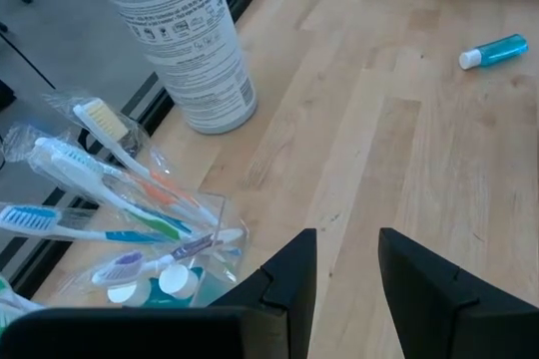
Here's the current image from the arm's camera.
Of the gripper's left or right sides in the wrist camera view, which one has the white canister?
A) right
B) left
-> B)
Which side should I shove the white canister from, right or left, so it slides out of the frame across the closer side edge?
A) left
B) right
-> B)
